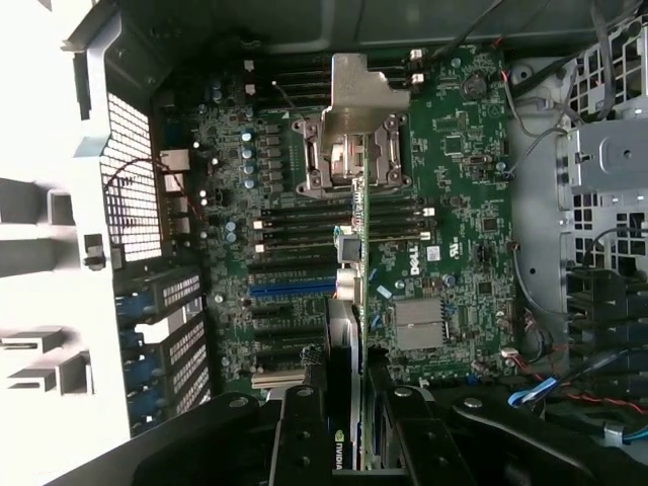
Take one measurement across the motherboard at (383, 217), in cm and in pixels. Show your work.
Real size: about 28.5 cm
Edges: (197, 232), (510, 207)
Size in pixels = sqrt((510 - 197)^2 + (232 - 207)^2) = 314 px
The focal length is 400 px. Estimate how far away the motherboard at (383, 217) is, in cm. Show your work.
Distance = focal length * real size / size in pixels = 400 * 28.5 / 314 = 36.3 cm
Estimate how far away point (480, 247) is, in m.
0.355
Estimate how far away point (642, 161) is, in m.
0.283
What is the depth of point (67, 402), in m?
0.383
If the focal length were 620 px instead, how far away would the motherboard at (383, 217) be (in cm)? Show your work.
Distance = focal length * real size / size in pixels = 620 * 28.5 / 314 = 56.3 cm
